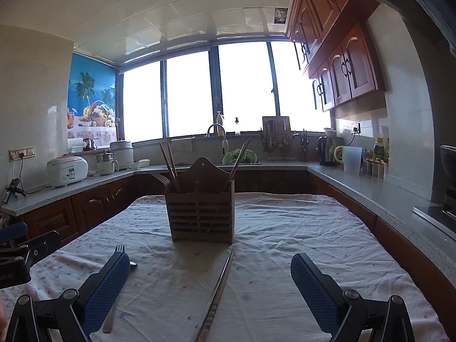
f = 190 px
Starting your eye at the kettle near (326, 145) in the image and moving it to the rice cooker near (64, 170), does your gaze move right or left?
left
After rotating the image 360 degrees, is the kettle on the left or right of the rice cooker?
right
